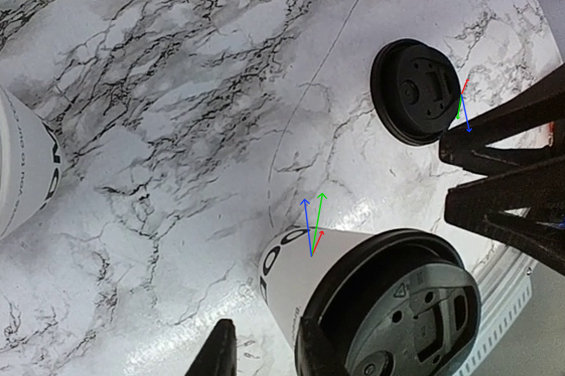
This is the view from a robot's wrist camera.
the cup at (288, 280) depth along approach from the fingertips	2.0 in
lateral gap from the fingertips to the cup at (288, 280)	0.4 in to the right
